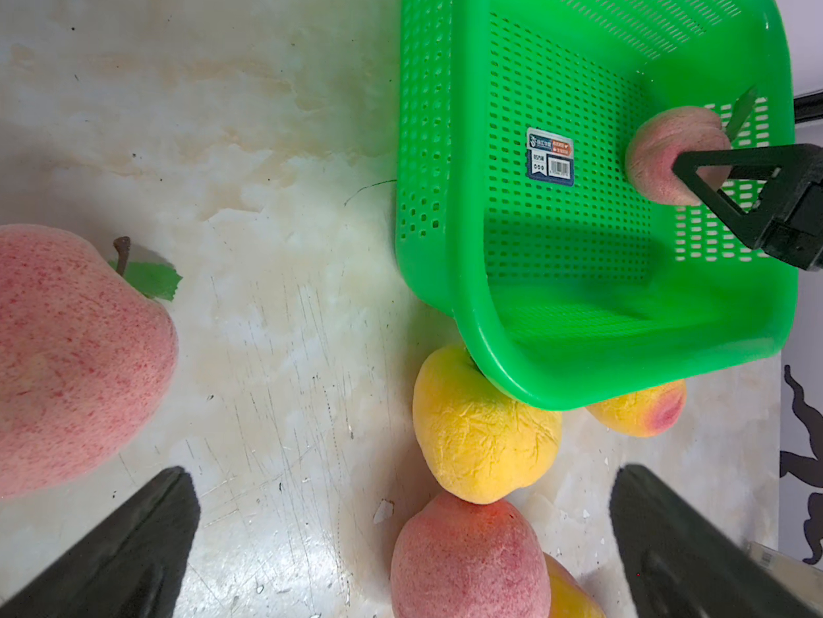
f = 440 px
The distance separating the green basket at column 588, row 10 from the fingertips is 13.6 in.
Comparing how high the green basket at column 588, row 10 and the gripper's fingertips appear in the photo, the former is higher.
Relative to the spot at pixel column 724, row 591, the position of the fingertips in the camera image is higher.
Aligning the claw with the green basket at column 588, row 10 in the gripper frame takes 5.6 in to the right and 3.4 in up.
